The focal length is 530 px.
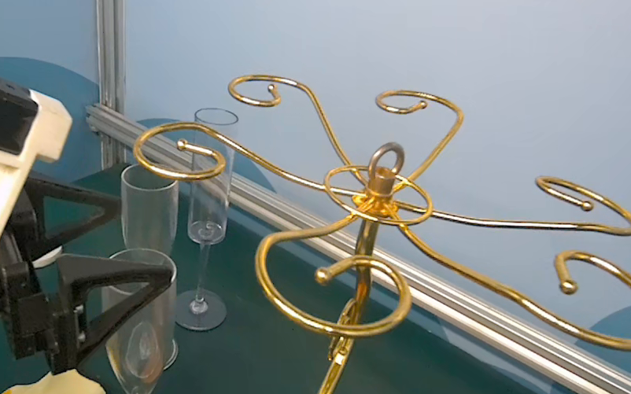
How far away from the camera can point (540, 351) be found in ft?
2.046

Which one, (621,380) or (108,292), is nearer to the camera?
(108,292)

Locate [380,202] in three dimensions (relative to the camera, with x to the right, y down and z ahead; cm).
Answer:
(3.1, 0.3, 28.6)

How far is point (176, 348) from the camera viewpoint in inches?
23.69

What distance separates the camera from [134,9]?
853 millimetres

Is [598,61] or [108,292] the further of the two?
[598,61]

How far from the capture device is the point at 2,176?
0.897 ft

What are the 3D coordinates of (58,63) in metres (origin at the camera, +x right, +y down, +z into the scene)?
(-0.422, -0.204, 0.815)

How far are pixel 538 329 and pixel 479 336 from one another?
6.6 centimetres

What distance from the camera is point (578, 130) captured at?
57.0cm

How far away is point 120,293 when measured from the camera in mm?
325

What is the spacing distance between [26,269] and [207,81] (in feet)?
1.910

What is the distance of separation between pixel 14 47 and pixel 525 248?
29.13 inches

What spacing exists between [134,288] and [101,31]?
2.123 ft

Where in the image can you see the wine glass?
[138, 344]

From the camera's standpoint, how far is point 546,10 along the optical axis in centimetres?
55.5

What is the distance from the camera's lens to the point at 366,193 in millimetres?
290
